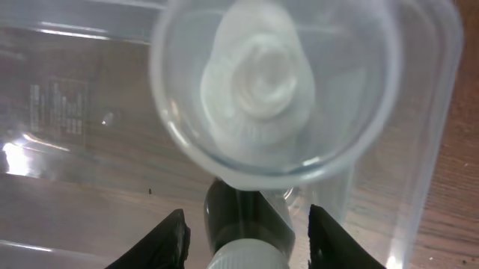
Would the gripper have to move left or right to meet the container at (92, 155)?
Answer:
Left.
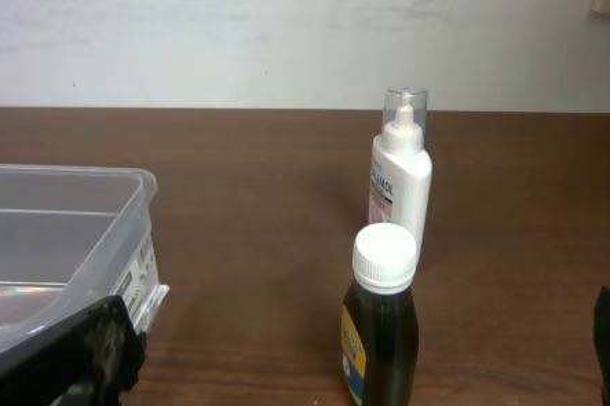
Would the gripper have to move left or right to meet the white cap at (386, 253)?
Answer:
Right.
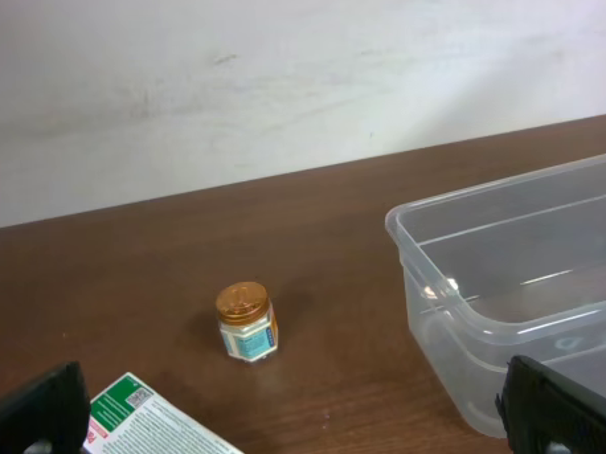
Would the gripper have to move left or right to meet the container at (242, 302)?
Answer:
Left.
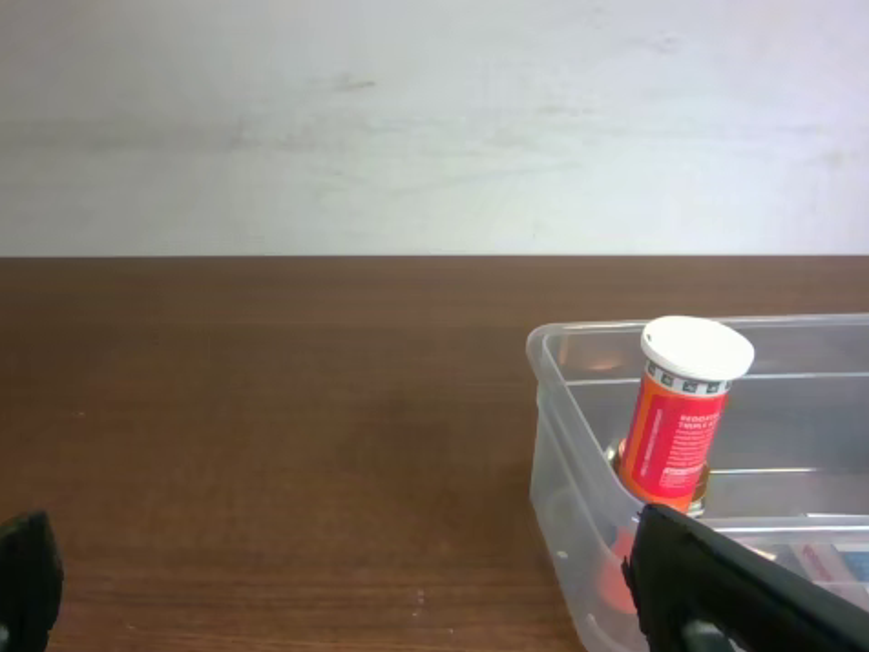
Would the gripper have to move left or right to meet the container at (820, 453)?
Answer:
Right.
